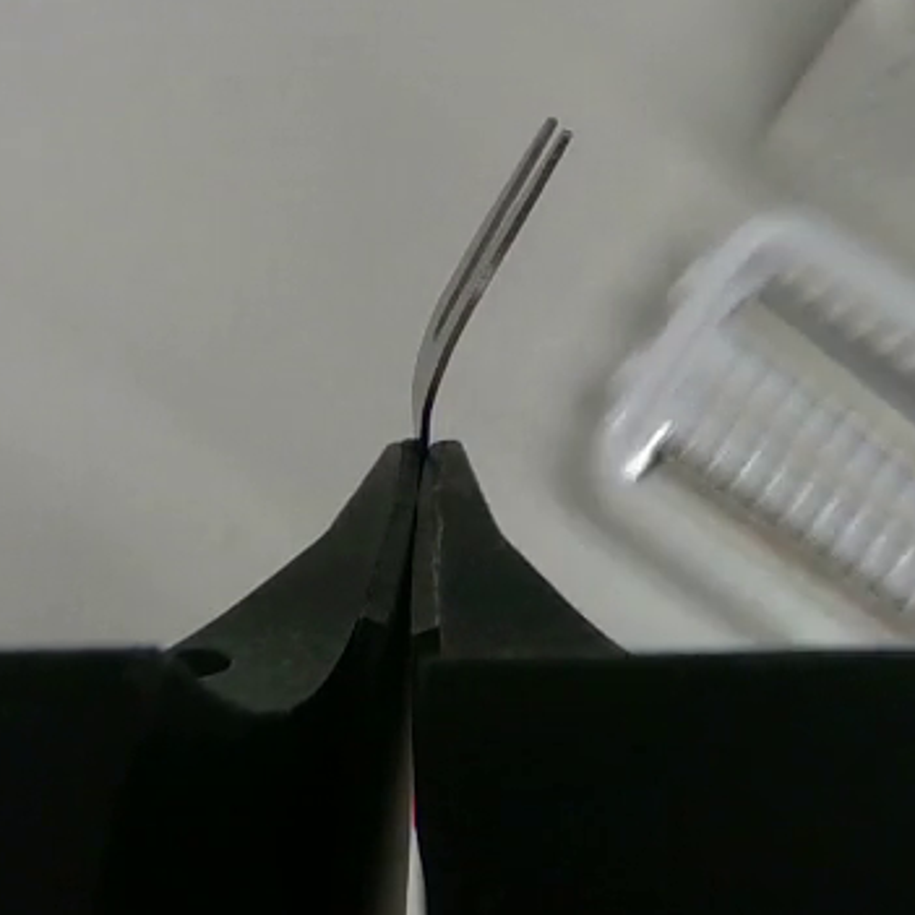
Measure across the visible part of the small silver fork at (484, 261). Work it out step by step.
Real size ≈ 11.7 cm
Edges: (415, 411), (551, 118)
Apparent size = √((551 - 415)² + (411 - 118)²) = 323 px
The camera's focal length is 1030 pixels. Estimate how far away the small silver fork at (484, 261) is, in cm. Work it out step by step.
Distance = focal length · real size / apparent size = 1030 · 11.7 / 323 = 37.3 cm
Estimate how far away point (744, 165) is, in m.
0.370
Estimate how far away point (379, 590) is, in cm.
9.2
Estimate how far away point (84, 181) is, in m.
0.366
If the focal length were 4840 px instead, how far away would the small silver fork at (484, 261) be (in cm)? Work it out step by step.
Distance = focal length · real size / apparent size = 4840 · 11.7 / 323 = 175.3 cm
